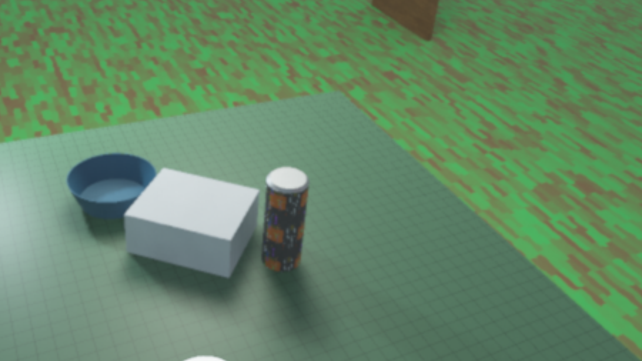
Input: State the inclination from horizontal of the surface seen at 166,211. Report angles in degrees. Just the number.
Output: 0
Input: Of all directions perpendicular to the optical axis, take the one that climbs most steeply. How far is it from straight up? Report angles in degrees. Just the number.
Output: 34
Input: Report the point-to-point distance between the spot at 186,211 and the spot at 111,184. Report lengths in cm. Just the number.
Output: 19.4
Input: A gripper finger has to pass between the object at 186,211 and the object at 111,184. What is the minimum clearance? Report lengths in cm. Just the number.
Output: 1.0
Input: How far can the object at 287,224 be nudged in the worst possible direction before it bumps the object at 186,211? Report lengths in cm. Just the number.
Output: 2.6
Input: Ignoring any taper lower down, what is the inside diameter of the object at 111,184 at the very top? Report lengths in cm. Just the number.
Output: 12.2
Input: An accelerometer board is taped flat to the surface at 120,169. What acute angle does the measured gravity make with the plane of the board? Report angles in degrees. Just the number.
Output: 21
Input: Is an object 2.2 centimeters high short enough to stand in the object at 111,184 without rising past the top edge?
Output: yes
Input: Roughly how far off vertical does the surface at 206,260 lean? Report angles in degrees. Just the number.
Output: 0
